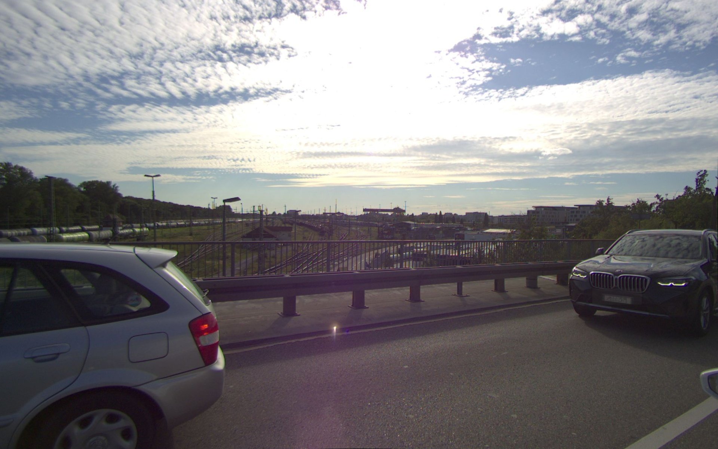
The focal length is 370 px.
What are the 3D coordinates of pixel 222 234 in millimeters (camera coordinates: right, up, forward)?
(-6758, -323, 17840)

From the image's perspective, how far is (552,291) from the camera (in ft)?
29.2

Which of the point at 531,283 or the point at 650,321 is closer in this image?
the point at 650,321

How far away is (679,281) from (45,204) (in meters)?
62.3

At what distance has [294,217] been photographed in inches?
1867

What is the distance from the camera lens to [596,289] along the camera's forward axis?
248 inches

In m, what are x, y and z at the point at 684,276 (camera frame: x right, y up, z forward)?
(4.94, -0.73, 5.64)

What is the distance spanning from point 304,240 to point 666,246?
322 inches

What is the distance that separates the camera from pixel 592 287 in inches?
243

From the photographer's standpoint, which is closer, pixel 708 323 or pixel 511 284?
pixel 708 323

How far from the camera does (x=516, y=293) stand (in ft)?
28.0

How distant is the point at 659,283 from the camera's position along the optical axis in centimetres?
574

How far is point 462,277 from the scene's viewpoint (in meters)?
7.82

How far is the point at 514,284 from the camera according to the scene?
949cm

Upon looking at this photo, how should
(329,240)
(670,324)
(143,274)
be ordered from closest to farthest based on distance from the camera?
1. (143,274)
2. (670,324)
3. (329,240)

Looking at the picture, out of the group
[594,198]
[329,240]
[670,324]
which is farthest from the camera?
[594,198]

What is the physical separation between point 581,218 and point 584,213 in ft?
2.95

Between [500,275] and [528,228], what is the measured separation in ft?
60.9

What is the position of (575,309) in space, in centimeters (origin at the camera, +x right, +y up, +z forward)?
(371, -137, 637)

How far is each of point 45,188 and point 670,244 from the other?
6200 centimetres

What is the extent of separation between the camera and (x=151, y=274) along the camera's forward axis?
7.95 feet

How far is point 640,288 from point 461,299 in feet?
9.79

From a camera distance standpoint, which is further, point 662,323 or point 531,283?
point 531,283
